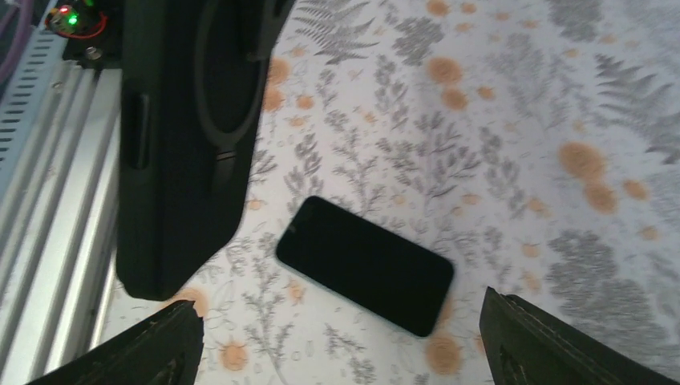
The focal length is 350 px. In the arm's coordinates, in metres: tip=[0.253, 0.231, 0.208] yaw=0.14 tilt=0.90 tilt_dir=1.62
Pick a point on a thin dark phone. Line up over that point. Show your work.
Thin dark phone: at (383, 272)
Where the gripper would land: (325, 347)
Error right in the picture ≈ 0.048 m
Error up in the picture ≈ 0.058 m
Picture right, in the arm's axes = (cos(yaw), sin(yaw)) = (cos(0.14), sin(0.14)) = (0.990, 0.140)
Picture up, in the arm's axes = (-sin(yaw), cos(yaw)) = (-0.140, 0.990)
Move = error right × picture right + error up × picture up = 0.048 × (0.990, 0.140) + 0.058 × (-0.140, 0.990) = (0.039, 0.064) m
Goal = tip + move = (0.253, 0.231) + (0.039, 0.064) = (0.292, 0.295) m
Length of the move = √(0.039² + 0.064²) = 0.075 m
Lined up before moving (within 0.02 m)? 0.075 ≥ 0.02, so no
